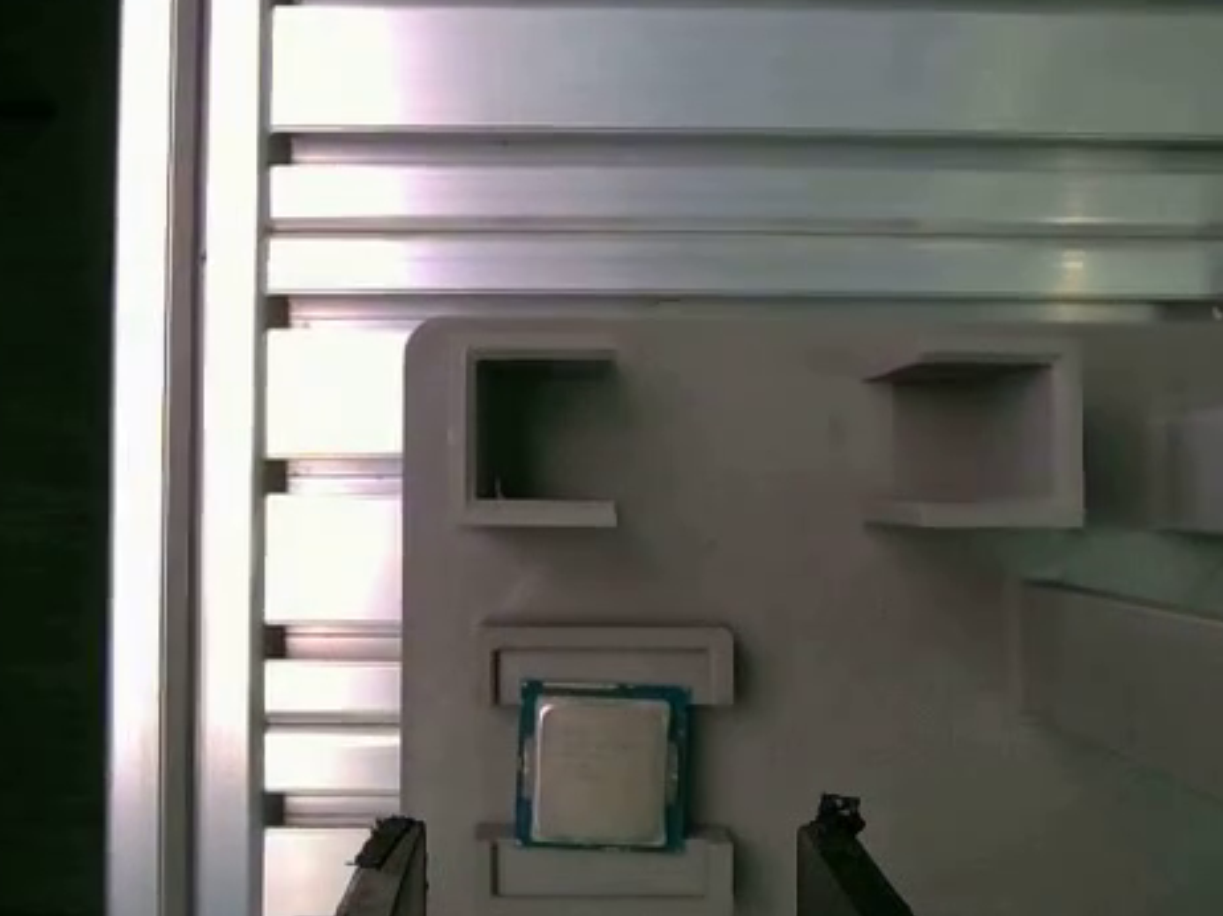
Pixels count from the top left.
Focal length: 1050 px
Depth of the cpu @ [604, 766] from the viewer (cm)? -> 23.1 cm
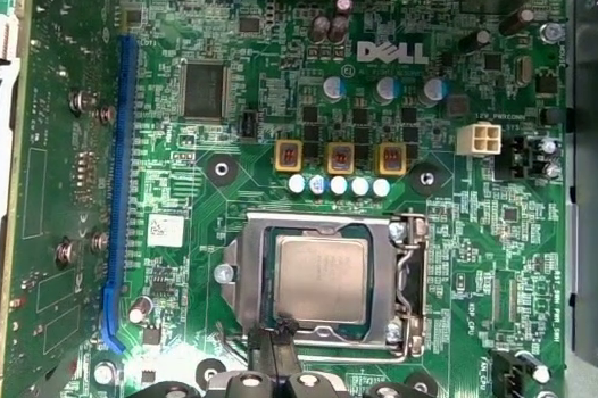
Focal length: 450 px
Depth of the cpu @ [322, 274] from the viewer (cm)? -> 15.8 cm
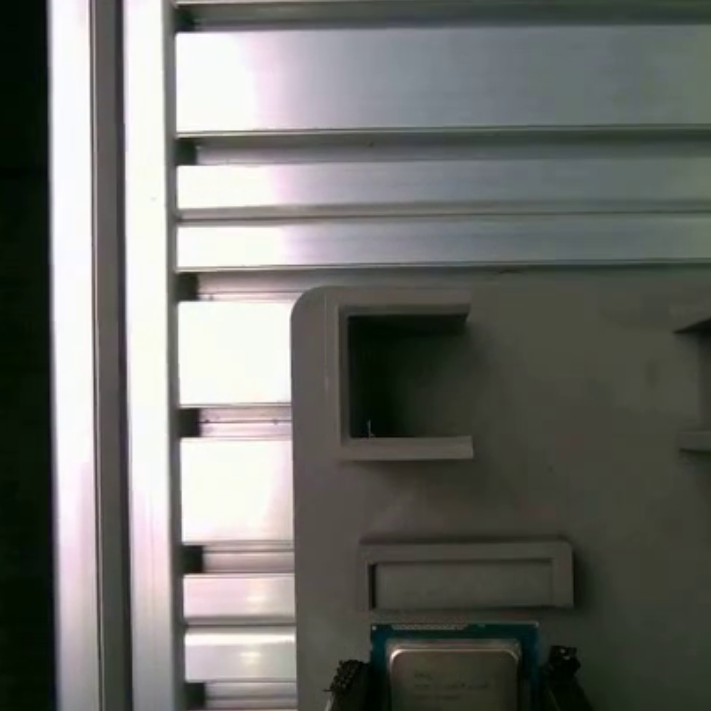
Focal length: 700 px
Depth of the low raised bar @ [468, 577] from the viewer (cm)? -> 18.8 cm
